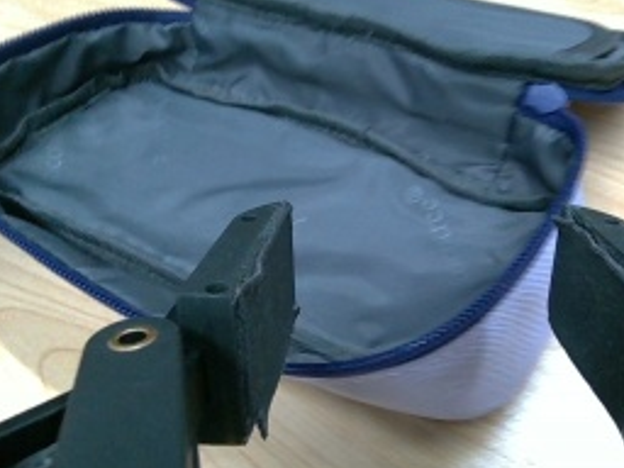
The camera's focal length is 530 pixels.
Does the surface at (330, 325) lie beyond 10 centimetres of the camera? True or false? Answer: True.
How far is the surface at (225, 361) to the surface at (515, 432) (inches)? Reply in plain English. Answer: The surface at (515, 432) lies at a distance from the surface at (225, 361) of about 4.2 inches.
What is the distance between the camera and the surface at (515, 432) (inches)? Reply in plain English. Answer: The estimated depth of the surface at (515, 432) from the camera is 5.6 inches.
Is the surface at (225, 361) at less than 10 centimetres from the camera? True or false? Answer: True.
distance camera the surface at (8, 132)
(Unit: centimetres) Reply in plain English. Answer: The depth of the surface at (8, 132) is 22.6 centimetres.
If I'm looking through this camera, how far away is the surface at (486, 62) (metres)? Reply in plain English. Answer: The surface at (486, 62) is at a depth of 0.177 metres.
